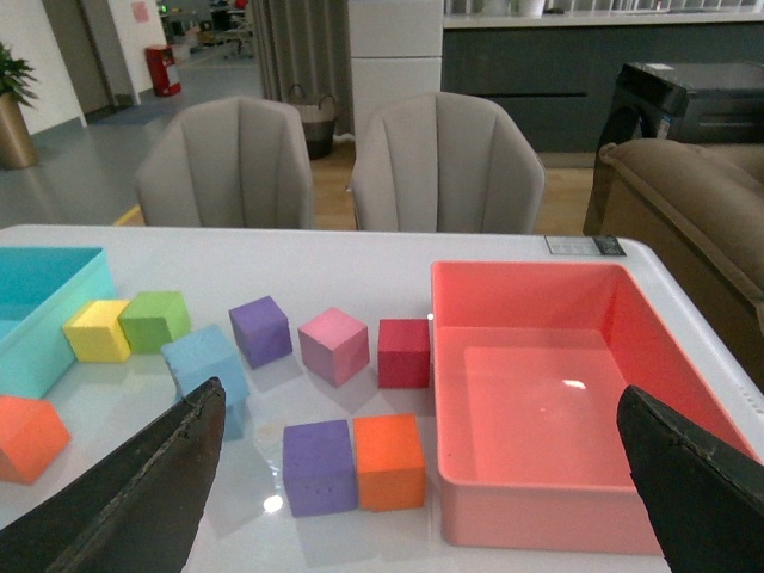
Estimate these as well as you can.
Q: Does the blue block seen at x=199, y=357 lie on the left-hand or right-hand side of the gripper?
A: The answer is left.
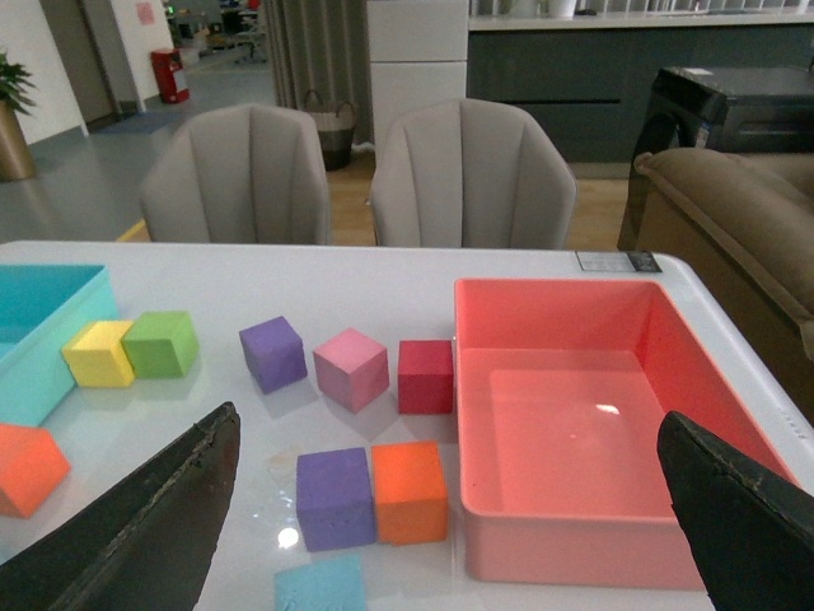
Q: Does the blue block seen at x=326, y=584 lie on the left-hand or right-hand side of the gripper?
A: The answer is left.
